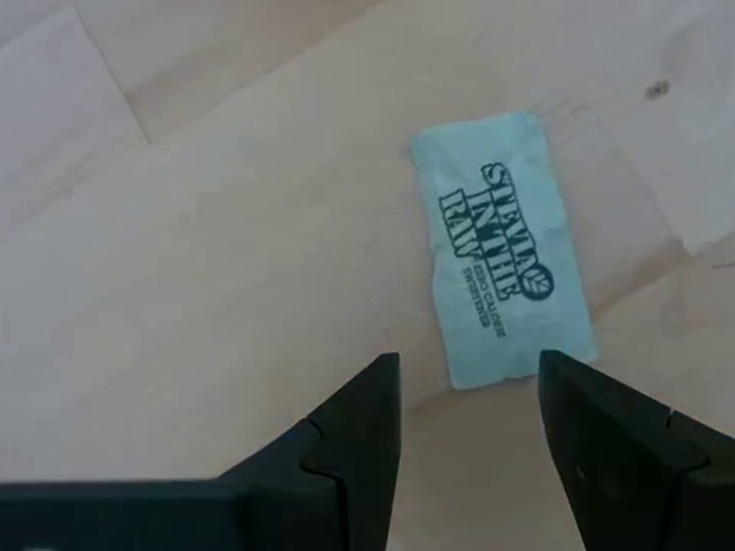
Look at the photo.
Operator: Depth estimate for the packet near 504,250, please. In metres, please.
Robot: 0.112 metres.
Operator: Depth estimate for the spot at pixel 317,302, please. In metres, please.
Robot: 0.120 metres.
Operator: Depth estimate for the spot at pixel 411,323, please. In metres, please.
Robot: 0.116 metres.
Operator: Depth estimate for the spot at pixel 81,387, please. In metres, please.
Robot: 0.129 metres.
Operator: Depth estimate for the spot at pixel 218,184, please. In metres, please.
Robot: 0.127 metres.
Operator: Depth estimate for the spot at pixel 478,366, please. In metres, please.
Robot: 0.111 metres.
